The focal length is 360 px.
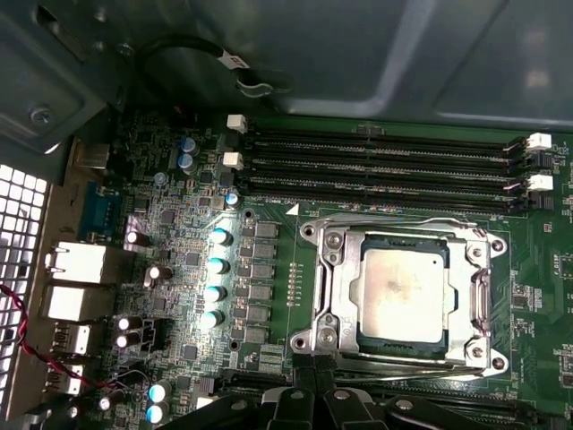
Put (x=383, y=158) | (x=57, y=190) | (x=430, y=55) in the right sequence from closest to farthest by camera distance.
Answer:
(x=430, y=55) → (x=57, y=190) → (x=383, y=158)

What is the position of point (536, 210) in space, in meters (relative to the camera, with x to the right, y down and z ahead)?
(0.127, -0.005, 0.178)

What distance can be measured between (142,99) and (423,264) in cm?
16.8

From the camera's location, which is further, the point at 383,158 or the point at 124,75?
the point at 383,158

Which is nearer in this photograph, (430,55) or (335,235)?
(430,55)

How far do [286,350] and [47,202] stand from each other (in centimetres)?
12.9

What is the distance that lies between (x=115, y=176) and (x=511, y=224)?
20.6 cm

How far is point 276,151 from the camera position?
0.188m

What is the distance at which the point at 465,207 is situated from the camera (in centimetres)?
17.8

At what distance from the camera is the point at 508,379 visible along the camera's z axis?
0.165 m

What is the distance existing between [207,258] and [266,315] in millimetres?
43

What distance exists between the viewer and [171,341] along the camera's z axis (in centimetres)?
17.7

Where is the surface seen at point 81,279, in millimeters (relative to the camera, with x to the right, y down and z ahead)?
(-90, 26, 155)

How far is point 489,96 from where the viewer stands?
162mm

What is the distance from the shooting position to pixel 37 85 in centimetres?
12.0

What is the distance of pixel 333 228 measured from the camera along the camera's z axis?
179mm

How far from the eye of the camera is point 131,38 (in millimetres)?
142

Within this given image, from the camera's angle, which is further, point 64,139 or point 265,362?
point 265,362

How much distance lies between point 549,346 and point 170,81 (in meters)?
0.221

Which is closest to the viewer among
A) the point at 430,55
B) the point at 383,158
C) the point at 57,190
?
the point at 430,55

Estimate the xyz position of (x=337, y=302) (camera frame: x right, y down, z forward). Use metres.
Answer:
(0.024, 0.040, 0.170)

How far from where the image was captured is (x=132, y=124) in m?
0.198

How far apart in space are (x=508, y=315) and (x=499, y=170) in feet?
0.237
